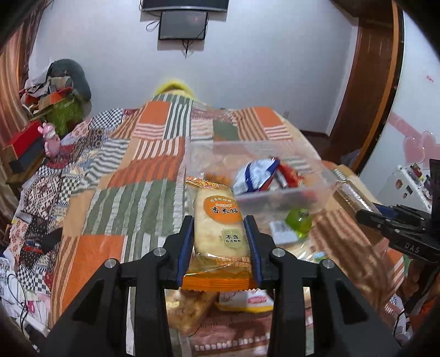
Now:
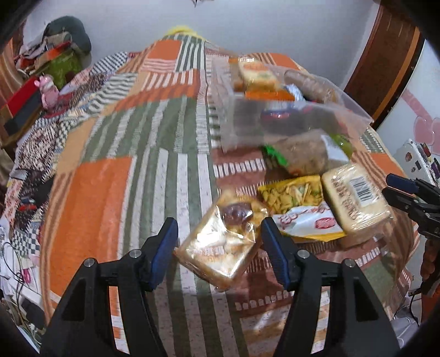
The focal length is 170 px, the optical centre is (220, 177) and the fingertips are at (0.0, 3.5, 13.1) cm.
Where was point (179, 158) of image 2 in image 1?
[159, 240]
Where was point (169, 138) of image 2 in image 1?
[151, 223]
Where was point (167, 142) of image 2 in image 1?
[149, 227]
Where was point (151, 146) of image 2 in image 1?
[137, 230]
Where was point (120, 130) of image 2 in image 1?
[114, 209]
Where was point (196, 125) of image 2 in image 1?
[173, 209]
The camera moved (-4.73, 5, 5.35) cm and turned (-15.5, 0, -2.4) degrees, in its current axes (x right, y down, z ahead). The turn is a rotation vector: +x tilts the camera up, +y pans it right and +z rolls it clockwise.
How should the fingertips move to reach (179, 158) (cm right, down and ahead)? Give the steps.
In image 1: (159, 240)
Lens distortion: too large to triangulate
Depth by eye: about 19.7 cm
Right of the camera: about -4.9 cm
Down from the camera: about -2.3 cm
Offset = (right, down, depth) - fingertips = (-4.9, -2.3, 19.7) - (0.0, 3.5, 13.1) = (-4.9, -5.8, 6.6) cm
Is that point where the fingertips would close? no
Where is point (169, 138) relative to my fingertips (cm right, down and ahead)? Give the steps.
In image 1: (151, 223)
Lens distortion: too large to triangulate
Depth by eye: about 20.8 cm
Right of the camera: about -6.6 cm
Down from the camera: about -5.1 cm
Offset = (right, down, depth) - fingertips = (-6.6, -5.1, 20.8) - (0.0, 3.5, 13.1) = (-6.6, -8.6, 7.7) cm
Is that point where the fingertips would close? no
